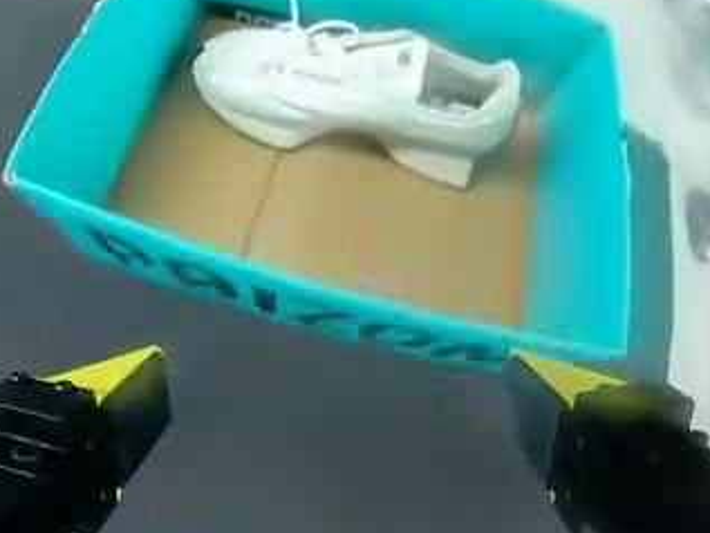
what's the gap in depth from the surface at x=341, y=92 to the surface at x=175, y=108
Round it.
Around 6 centimetres.
Can you tell if the surface at x=113, y=231 is more than 63 centimetres away from the camera? (yes/no)
No.
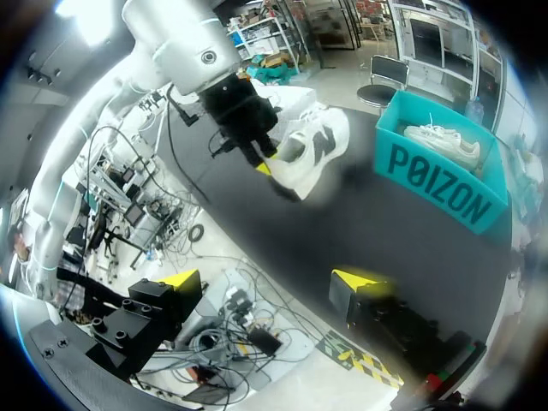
what's the gap in depth from the surface at x=271, y=248 to the surface at x=355, y=66
Round it.
Around 198 centimetres.
Can you tell if the surface at x=271, y=296 is more than 40 centimetres away from the camera? (yes/no)
Yes.
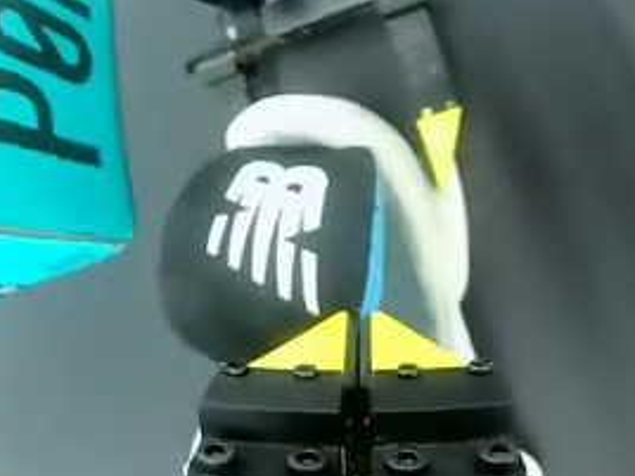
Can you tell if the surface at x=31, y=285 is more than 30 centimetres away from the camera? (yes/no)
Yes.
